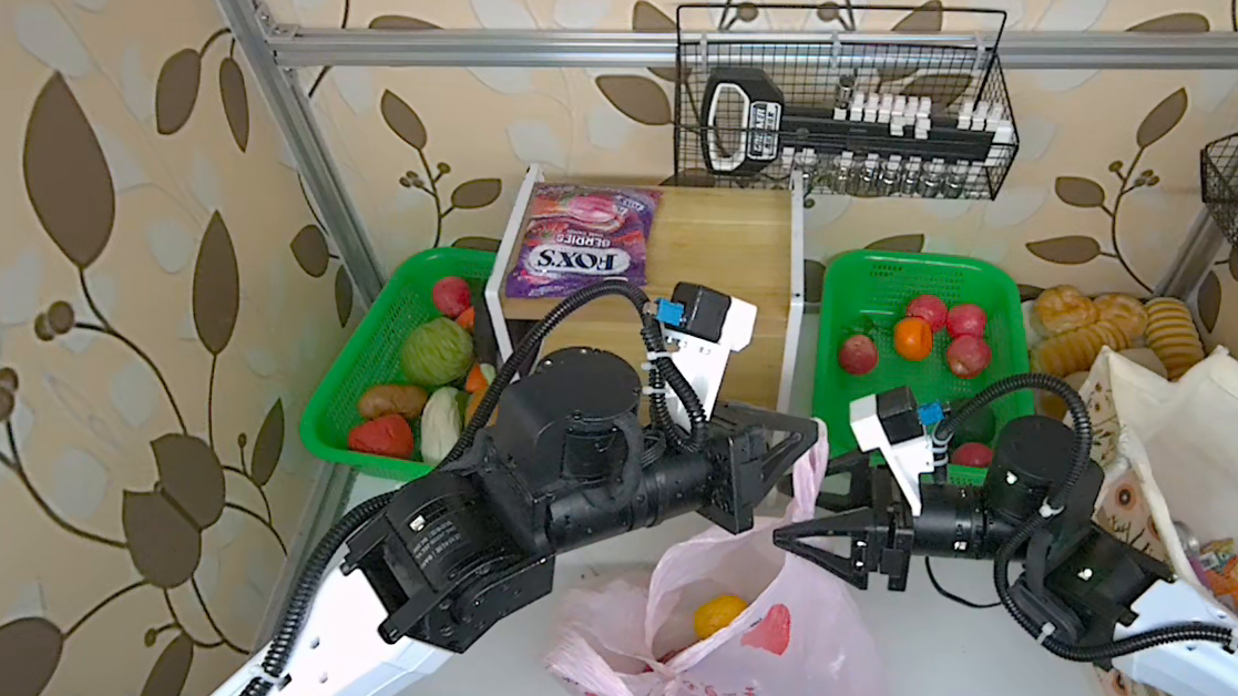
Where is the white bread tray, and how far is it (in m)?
(1070, 325), 1.150 m
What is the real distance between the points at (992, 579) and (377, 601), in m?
0.410
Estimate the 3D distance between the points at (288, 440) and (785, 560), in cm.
69.0
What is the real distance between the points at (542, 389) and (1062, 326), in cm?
94.5
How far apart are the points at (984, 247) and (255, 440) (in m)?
0.986
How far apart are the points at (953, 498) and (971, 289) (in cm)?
62.1
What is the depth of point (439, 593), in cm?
39.7
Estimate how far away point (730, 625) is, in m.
0.652
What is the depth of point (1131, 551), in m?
0.577
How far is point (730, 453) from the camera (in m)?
0.475
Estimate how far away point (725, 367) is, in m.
0.496
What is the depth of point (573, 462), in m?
0.419
